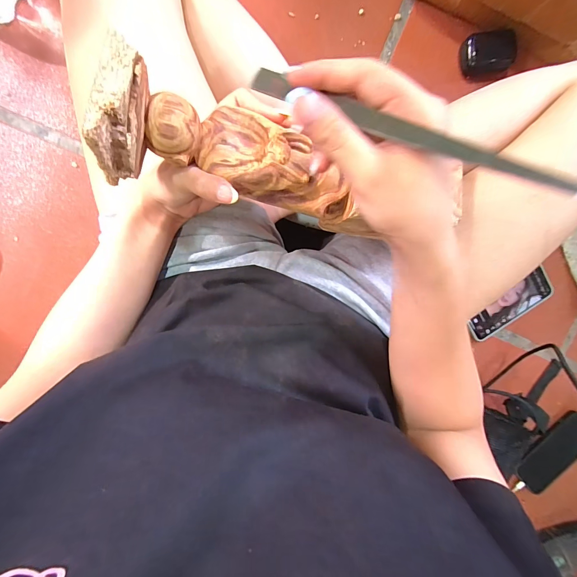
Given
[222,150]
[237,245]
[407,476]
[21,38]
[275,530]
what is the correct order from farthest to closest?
[21,38] > [237,245] > [222,150] > [407,476] > [275,530]

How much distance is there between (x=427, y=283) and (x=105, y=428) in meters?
0.213

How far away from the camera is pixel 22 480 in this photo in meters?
0.139

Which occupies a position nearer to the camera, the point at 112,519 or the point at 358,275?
the point at 112,519

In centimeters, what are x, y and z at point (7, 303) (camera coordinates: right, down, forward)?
(-41.2, 2.2, 44.8)

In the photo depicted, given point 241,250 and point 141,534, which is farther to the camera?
point 241,250

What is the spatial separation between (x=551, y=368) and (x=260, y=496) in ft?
2.096

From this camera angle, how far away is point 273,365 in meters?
0.253

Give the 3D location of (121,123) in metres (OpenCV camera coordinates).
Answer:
(-0.101, -0.099, 0.184)

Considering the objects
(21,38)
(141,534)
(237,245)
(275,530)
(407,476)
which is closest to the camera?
(141,534)

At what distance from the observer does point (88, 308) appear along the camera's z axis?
278 mm

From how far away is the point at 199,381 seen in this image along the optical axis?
8.01 inches

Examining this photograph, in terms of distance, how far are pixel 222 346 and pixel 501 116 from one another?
362 mm

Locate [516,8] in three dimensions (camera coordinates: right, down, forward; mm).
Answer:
(308, -379, 412)

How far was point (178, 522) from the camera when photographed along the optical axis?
0.138 m

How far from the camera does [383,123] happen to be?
17.0 centimetres

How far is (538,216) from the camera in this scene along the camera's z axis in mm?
302

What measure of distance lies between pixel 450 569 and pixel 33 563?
0.188m

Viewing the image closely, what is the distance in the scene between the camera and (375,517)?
0.536 ft

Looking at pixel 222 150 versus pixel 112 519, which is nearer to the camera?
pixel 112 519

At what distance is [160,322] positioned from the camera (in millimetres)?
269

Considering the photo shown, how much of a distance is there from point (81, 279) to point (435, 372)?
0.328 meters

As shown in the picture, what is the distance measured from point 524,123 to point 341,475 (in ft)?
1.216
